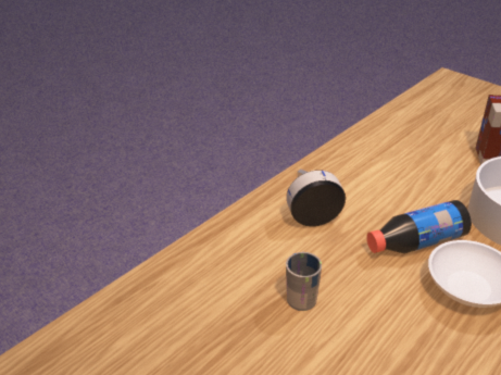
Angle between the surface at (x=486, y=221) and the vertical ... 1°
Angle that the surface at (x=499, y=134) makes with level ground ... 90°
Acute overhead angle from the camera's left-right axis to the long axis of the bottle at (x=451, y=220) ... 20°
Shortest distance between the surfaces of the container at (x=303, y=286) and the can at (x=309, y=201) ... 11.2 centimetres
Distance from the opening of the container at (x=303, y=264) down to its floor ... 5.9 centimetres
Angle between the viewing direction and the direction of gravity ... 53°
